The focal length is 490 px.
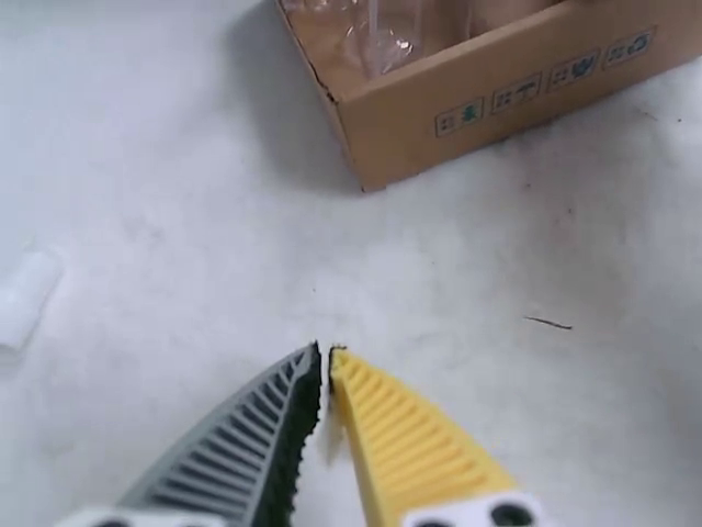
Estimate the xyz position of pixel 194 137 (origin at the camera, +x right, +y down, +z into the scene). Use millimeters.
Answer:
(-71, -58, 224)

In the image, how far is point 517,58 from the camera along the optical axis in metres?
0.155

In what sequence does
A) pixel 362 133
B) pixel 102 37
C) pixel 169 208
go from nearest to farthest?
pixel 362 133 → pixel 169 208 → pixel 102 37

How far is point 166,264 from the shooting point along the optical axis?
0.200 m

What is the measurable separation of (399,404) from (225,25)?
22.0 cm

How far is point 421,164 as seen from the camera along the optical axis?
18.6 cm

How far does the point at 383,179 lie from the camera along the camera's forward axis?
7.38 inches

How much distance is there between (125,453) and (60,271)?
0.085m

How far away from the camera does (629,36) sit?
162mm

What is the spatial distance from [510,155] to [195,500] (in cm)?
15.7

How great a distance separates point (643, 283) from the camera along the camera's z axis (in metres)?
0.158

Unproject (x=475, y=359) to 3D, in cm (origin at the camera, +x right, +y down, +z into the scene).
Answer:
(4.0, 3.0, 15.9)

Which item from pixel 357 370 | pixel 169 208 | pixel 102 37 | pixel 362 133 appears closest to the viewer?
pixel 357 370

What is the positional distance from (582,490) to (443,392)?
0.150ft

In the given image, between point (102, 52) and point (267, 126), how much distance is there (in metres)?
0.118

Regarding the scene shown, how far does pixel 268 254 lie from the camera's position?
191 mm

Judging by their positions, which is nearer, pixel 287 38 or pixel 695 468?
pixel 695 468

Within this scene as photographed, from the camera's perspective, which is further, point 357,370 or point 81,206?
point 81,206

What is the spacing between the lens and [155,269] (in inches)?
7.88

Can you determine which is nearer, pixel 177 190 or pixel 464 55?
pixel 464 55

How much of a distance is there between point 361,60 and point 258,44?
5.7 cm

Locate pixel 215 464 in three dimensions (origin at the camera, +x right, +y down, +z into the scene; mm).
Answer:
(-25, 37, 92)

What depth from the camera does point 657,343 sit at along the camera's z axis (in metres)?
0.150
